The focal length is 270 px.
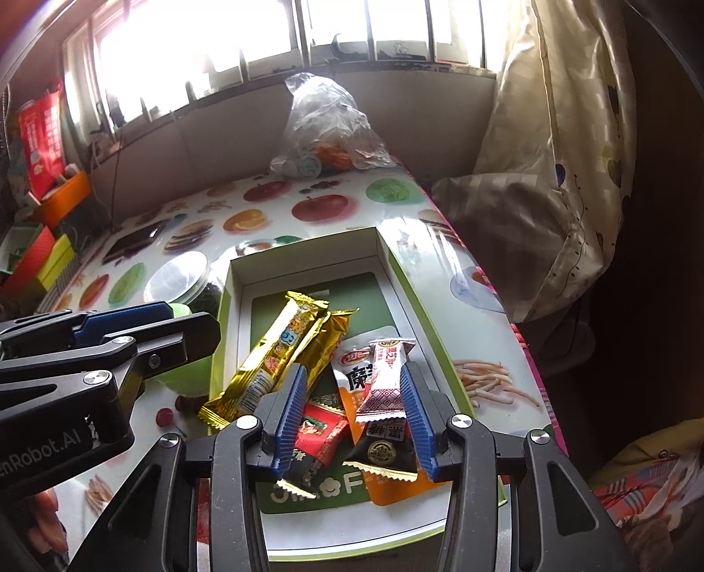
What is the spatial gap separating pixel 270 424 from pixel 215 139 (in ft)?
2.123

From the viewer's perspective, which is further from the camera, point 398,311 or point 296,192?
point 296,192

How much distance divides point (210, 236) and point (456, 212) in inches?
19.14

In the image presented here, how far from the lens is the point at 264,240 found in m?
0.327

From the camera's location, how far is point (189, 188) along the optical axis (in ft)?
1.799

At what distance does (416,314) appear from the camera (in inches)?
7.47

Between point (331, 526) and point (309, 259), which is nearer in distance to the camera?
point (331, 526)

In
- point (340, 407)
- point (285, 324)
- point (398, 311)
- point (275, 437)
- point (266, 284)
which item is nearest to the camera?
point (275, 437)

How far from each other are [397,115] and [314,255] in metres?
0.460

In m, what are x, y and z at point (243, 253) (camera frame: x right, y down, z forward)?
(-0.132, -0.057, 0.314)

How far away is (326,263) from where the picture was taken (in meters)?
0.268

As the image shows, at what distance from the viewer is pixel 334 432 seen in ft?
0.481

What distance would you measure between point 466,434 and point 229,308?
8.07 inches

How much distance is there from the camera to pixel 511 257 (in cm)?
46.4

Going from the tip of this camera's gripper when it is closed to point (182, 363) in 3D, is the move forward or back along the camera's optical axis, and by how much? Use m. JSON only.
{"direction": "back", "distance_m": 0.045}

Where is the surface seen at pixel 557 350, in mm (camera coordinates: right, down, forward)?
(475, 116, 483)

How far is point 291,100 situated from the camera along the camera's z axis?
1.505 ft

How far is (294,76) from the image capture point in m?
0.346

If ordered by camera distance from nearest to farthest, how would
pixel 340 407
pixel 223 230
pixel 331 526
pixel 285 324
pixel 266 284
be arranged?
pixel 331 526
pixel 340 407
pixel 285 324
pixel 266 284
pixel 223 230

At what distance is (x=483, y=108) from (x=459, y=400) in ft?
2.202

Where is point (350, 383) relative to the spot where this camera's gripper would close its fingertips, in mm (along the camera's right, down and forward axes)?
(-1, 20, 47)

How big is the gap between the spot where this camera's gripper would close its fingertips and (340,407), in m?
0.053

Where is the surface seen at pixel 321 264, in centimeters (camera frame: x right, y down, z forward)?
(-2.9, -3.5, 26.8)

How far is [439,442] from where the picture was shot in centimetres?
7.0

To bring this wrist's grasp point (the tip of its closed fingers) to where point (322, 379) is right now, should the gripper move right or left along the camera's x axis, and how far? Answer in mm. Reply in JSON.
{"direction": "left", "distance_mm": 21}

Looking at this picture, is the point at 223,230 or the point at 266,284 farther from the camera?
the point at 223,230

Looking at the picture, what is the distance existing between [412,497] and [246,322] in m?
0.192
